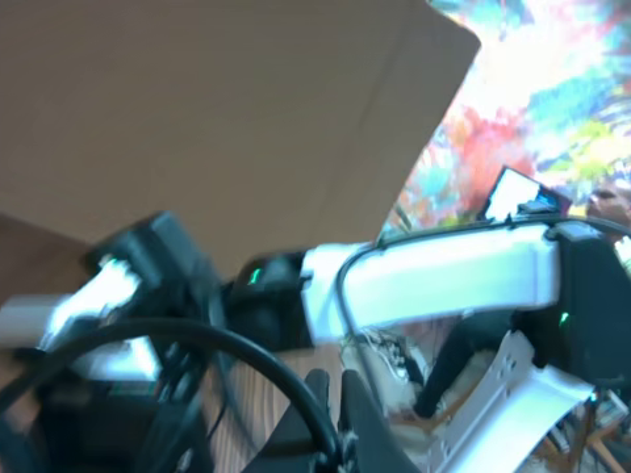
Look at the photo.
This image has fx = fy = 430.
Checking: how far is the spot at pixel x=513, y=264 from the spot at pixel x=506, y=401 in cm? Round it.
about 12 centimetres

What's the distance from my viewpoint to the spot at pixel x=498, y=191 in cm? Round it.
about 222 centimetres

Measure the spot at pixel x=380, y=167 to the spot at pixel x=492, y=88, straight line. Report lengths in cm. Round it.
about 166 centimetres

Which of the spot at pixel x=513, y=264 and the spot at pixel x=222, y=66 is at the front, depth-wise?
the spot at pixel x=513, y=264

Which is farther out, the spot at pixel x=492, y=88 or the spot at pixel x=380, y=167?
the spot at pixel x=492, y=88

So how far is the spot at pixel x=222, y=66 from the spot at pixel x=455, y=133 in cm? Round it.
about 176 centimetres

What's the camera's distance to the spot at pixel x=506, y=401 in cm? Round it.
about 33 centimetres

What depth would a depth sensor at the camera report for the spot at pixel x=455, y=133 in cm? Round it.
about 222 centimetres

